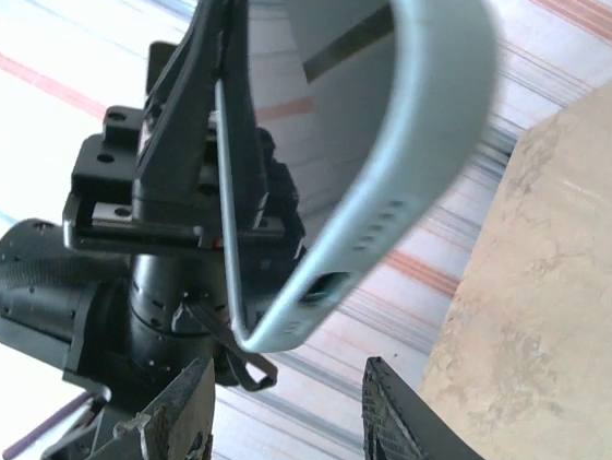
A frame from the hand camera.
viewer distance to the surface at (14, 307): 0.207 metres.
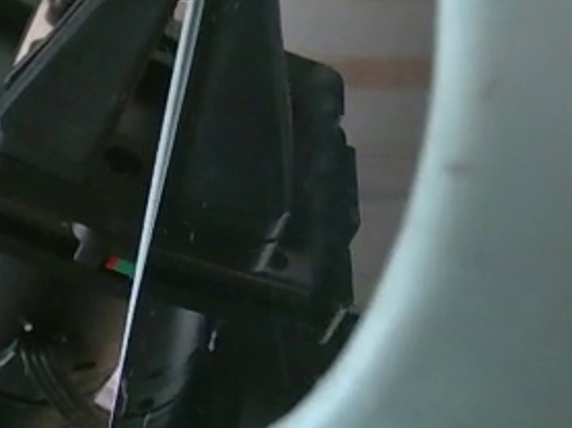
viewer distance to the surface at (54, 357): 0.181 metres.
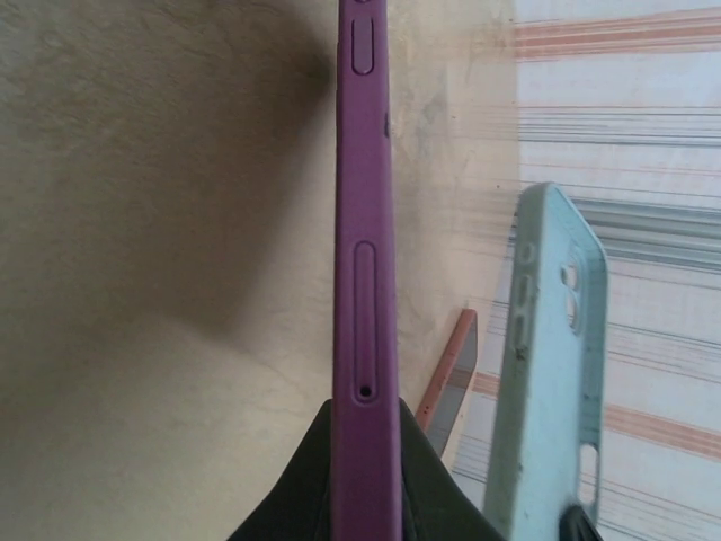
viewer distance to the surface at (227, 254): 0.114 metres.
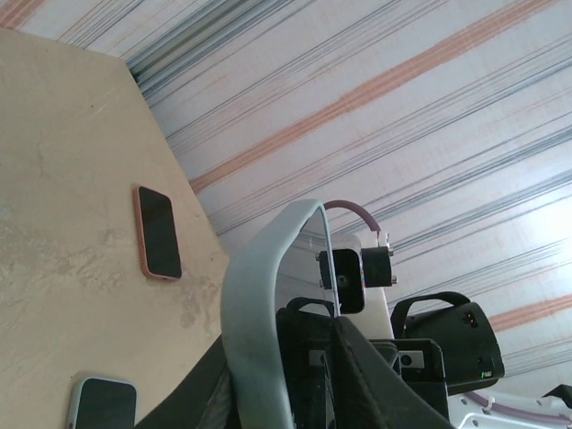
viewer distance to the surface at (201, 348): 0.543 metres.
